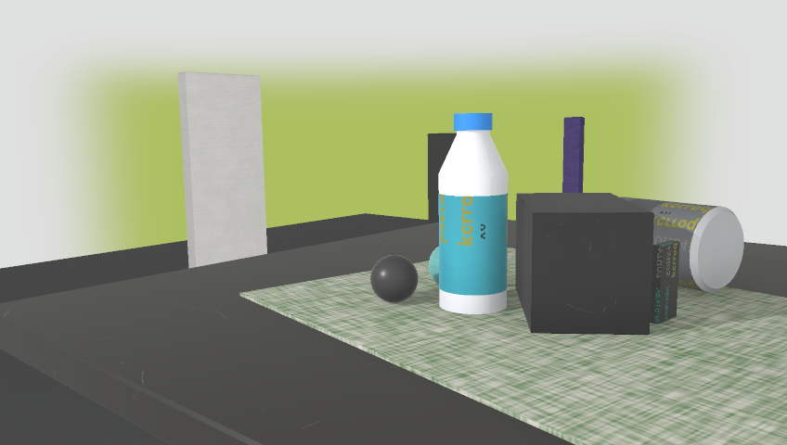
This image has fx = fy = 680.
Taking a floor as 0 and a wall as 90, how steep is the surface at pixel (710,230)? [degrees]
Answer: approximately 89 deg
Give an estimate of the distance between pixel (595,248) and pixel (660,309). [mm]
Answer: approximately 76mm
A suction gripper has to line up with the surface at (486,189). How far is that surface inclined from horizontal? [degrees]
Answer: approximately 90 deg
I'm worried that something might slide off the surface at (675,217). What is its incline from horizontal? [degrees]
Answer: approximately 41 deg
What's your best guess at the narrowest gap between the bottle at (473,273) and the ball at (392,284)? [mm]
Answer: approximately 18mm
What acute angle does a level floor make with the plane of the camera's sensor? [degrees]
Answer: approximately 82 deg
